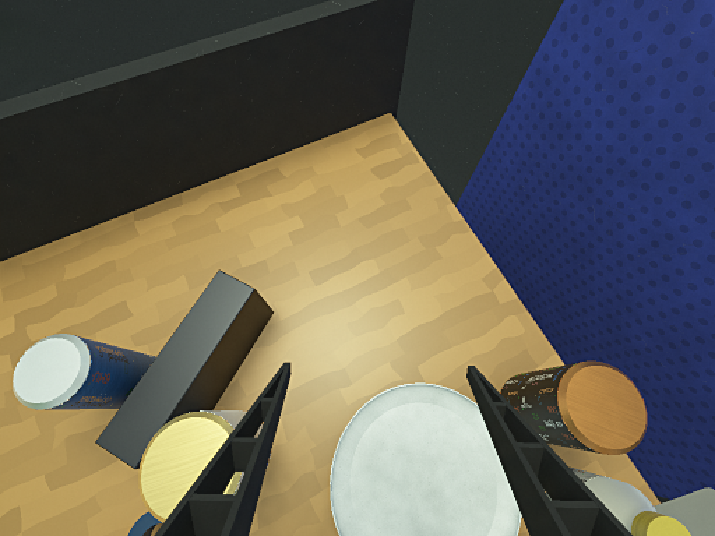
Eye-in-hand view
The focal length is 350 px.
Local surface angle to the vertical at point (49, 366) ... 90 deg
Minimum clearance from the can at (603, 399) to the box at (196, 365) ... 26.2 centimetres
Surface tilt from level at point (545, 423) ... 90 deg
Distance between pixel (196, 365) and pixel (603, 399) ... 32.2 centimetres
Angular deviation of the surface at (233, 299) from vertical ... 90 deg
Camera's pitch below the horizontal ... 69 deg
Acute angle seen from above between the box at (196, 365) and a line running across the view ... 62 deg
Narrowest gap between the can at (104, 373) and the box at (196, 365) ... 1.2 centimetres
